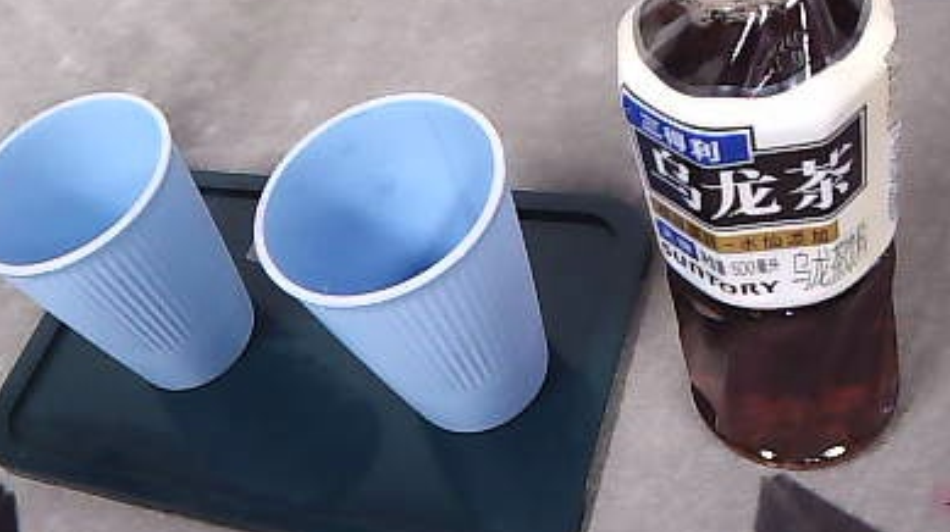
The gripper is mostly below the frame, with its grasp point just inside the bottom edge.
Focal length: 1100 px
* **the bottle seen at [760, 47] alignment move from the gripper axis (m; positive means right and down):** 0.079, -0.028
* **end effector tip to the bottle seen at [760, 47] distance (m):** 0.156
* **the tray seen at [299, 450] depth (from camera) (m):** 0.427
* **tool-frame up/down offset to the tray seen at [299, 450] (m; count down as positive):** 0.155
